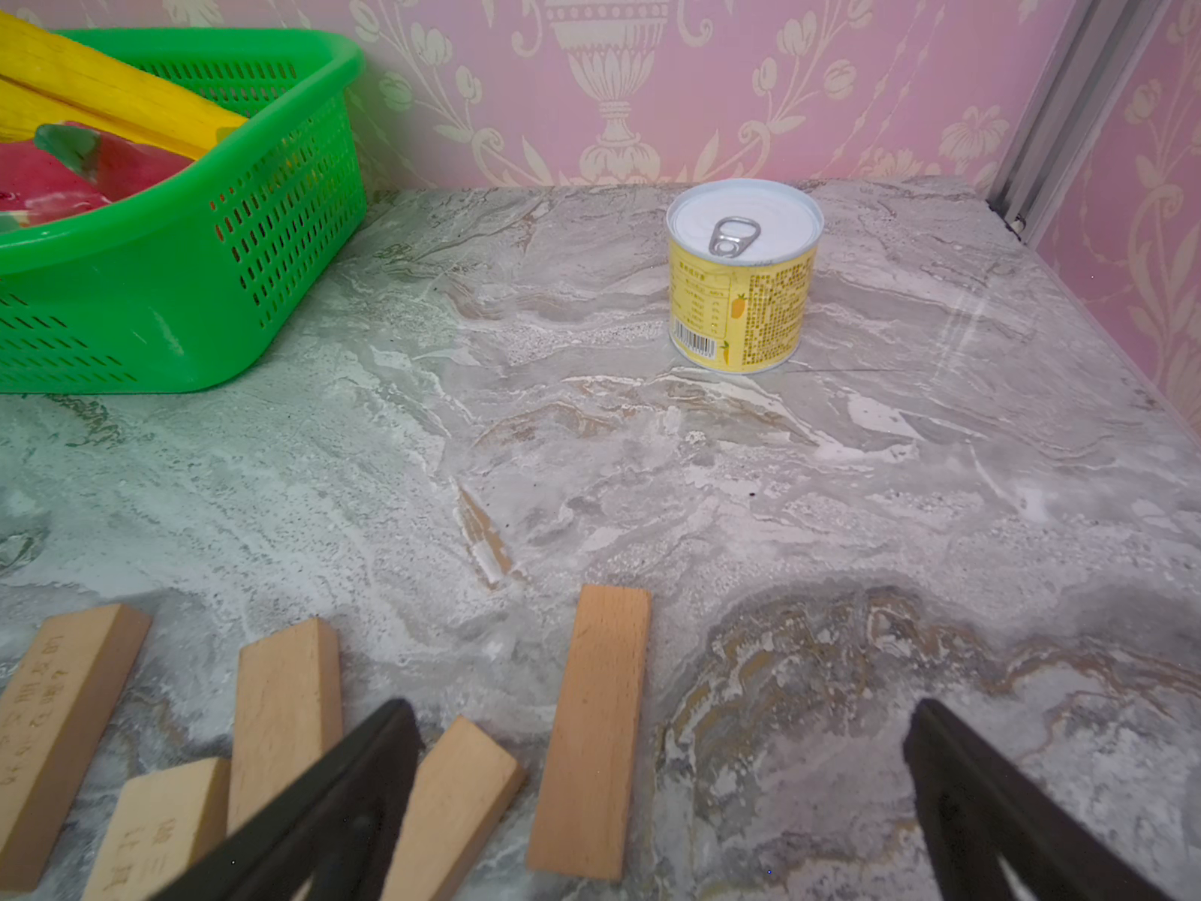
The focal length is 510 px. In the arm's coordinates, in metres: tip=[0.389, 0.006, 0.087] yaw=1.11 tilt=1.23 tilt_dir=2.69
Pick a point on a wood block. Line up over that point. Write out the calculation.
Wood block: pixel (582, 809)
Going straight down, the gripper lands at: (661, 811)
Gap right in the image ≈ -0.020 m
Gap up in the image ≈ -0.002 m
Image right, in the arm's axes = (cos(yaw), sin(yaw)) = (cos(1.11), sin(1.11)) = (0.445, 0.896)
Image up, in the arm's axes = (-sin(yaw), cos(yaw)) = (-0.896, 0.445)
Move = gap right · image right + gap up · image up = -0.020 · (0.445, 0.896) + (-0.002) · (-0.896, 0.445) = (-0.007, -0.019) m
Goal = tip + move = (0.389, 0.006) + (-0.007, -0.019) = (0.382, -0.013) m
Length of the move = √((-0.007)² + (-0.019)²) = 0.02025 m
Lined up to begin with (within 0.02 m)? 0.02025 ≥ 0.02, so no
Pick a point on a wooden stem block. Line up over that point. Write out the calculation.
Wooden stem block: pixel (287, 683)
Going straight down, the gripper lands at: (661, 811)
Gap right in the image ≈ -0.117 m
Gap up in the image ≈ 0.028 m
Image right, in the arm's axes = (cos(yaw), sin(yaw)) = (cos(1.11), sin(1.11)) = (0.445, 0.896)
Image up, in the arm's axes = (-sin(yaw), cos(yaw)) = (-0.896, 0.445)
Move = gap right · image right + gap up · image up = -0.117 · (0.445, 0.896) + 0.028 · (-0.896, 0.445) = (-0.077, -0.092) m
Goal = tip + move = (0.389, 0.006) + (-0.077, -0.092) = (0.312, -0.086) m
Length of the move = √((-0.077)² + (-0.092)²) = 0.120 m
Lined up to begin with (within 0.02 m)? 0.120 ≥ 0.02, so no
